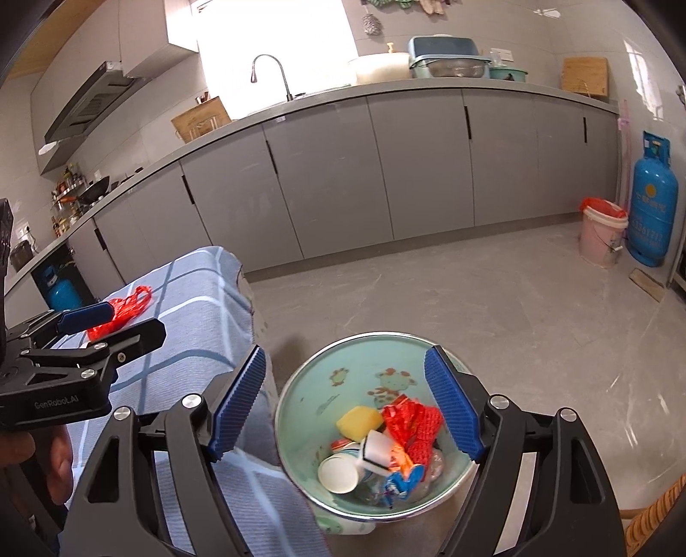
What's the spatial distance between the yellow sponge at (x=358, y=420) and the surface at (x=470, y=223), in cm?
109.1

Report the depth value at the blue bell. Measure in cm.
not in the image

Point to the blue-orange wrapper, then give the depth in cm.
(x=401, y=482), 20.8 cm

Give a pixel on a paper cup, and its distance along the optical axis in cm.
(x=338, y=473), 25.3 cm

